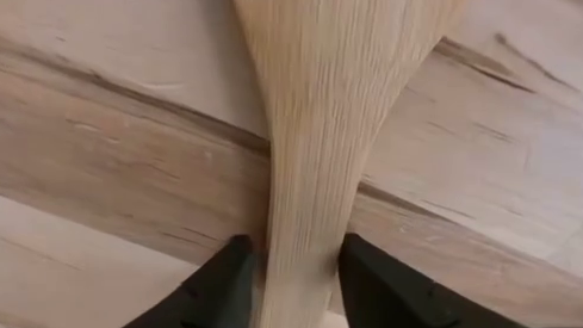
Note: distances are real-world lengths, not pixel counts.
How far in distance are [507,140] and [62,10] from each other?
0.102 meters

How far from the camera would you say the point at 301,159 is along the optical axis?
8.7cm

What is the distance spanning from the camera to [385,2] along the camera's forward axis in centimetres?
7.5

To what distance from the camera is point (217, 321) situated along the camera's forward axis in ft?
0.199

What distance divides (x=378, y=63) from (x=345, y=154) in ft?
0.066

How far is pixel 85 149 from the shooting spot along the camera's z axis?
91mm

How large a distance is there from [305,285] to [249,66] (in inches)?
2.26

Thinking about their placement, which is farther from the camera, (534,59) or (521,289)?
(521,289)

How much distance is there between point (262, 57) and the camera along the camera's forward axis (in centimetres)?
7.8

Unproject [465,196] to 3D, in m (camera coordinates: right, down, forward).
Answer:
(0.043, 0.008, 0.099)

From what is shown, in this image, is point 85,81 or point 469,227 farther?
point 469,227

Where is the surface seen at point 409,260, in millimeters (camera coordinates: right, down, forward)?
(33, 27, 110)

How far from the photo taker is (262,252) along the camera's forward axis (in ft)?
0.332

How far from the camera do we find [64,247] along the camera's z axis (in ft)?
0.333

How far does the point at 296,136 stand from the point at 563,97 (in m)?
0.061

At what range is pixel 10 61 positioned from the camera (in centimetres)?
8.2

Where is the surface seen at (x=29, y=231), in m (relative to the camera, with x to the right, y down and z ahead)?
(-0.071, 0.018, 0.098)

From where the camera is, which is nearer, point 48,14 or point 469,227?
point 48,14

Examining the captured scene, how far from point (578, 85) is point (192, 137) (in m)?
0.087

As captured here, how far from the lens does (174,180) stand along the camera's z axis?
96 millimetres

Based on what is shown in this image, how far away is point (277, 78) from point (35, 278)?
0.091m
